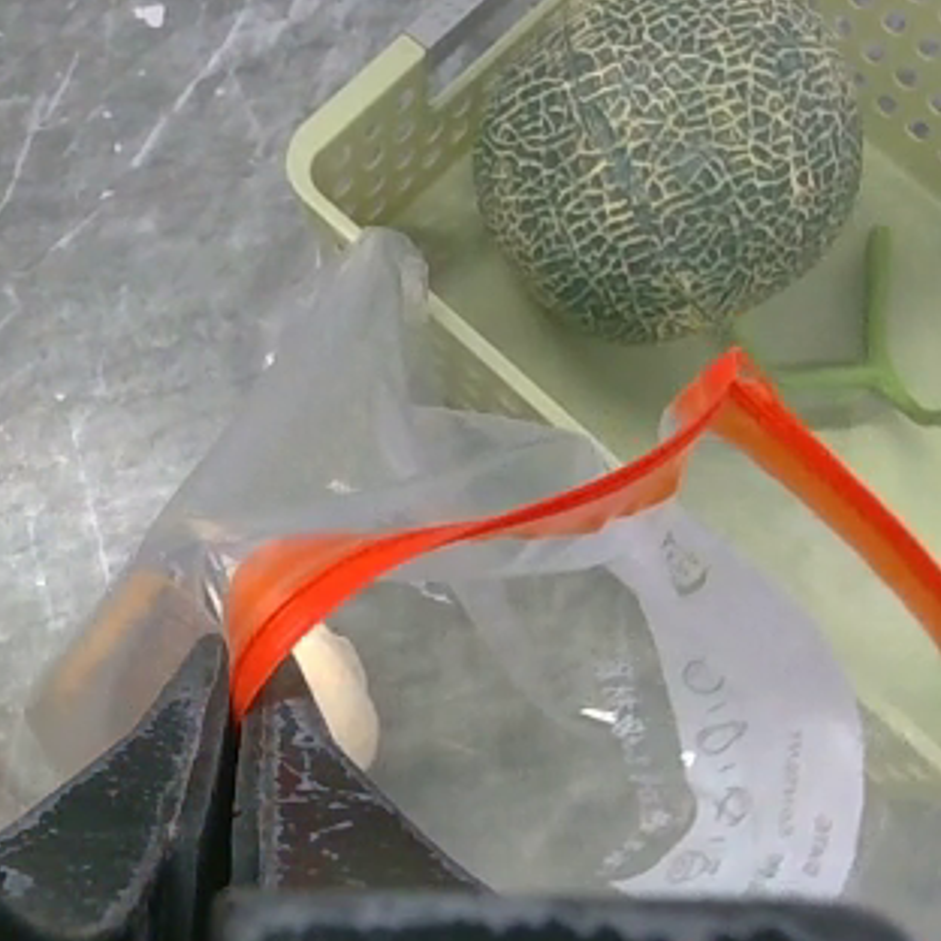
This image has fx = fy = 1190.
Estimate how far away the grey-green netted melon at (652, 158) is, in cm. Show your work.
Actual size ≈ 11.0 cm
Endpoints: (504, 251), (834, 45)
Size in pixels = √((834 - 504)² + (251 - 45)²) = 389 px
Depth = focal length × actual size / size in pixels = 1190 × 11.0 / 389 = 33.7 cm
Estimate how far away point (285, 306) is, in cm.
44.3
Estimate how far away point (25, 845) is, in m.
0.084
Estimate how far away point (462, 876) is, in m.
0.083
